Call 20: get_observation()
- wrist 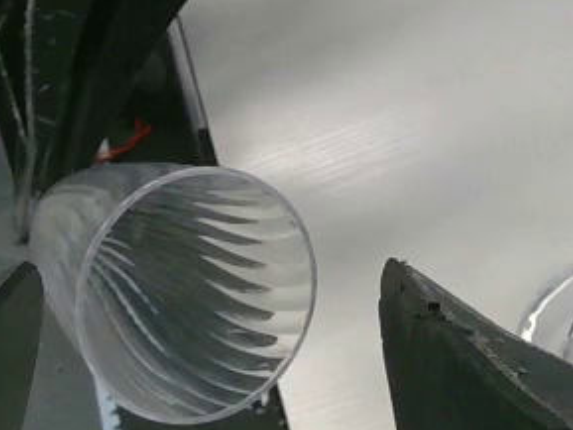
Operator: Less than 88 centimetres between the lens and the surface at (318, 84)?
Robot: yes
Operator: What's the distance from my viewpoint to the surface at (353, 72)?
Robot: ~59.2 centimetres
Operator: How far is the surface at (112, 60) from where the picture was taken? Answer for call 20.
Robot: ~27.1 centimetres
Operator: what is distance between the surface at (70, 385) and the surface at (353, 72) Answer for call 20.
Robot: ~31.6 centimetres
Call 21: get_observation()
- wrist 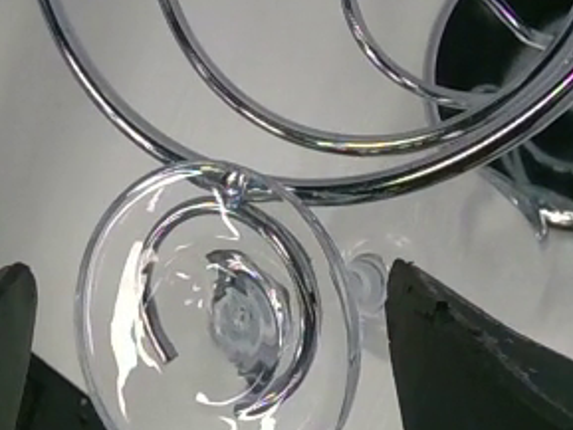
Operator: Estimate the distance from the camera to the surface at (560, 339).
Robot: ~35.1 centimetres
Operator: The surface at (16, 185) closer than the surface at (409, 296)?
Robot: no
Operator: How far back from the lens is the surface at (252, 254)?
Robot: ~15.8 centimetres
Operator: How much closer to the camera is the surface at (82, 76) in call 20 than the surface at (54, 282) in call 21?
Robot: 23.6 centimetres
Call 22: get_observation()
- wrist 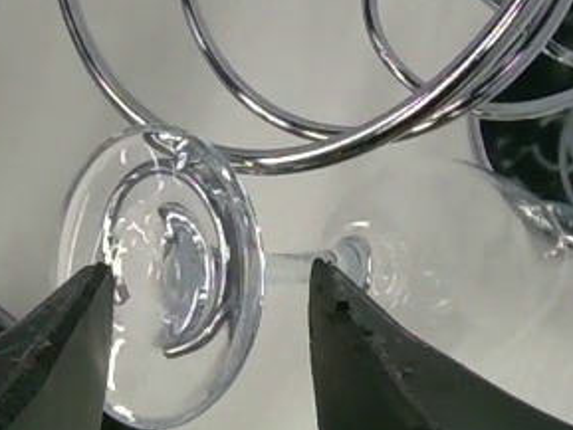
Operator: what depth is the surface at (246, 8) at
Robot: ~50.2 centimetres
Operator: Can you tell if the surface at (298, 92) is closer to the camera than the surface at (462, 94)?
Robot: no
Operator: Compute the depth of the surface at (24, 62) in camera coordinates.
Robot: ~65.9 centimetres
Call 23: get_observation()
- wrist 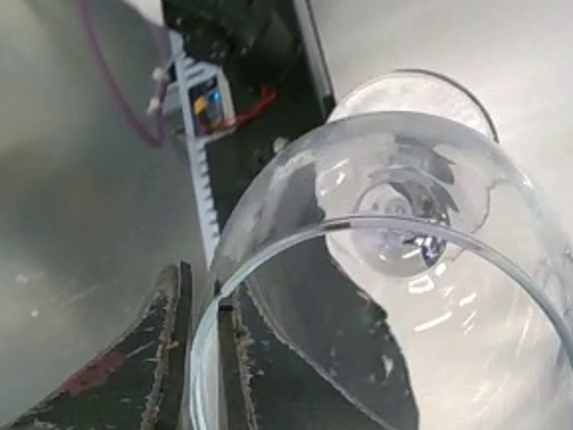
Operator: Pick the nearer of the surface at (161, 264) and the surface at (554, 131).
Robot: the surface at (554, 131)
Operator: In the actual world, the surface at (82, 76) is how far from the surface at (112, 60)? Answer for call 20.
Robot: ~1.2 centimetres
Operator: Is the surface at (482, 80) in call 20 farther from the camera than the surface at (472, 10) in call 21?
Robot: yes
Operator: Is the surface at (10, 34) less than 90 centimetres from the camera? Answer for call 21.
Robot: yes
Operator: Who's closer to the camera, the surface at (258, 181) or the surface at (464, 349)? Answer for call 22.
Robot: the surface at (464, 349)
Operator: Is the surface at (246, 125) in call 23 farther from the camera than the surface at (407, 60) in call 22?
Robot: yes
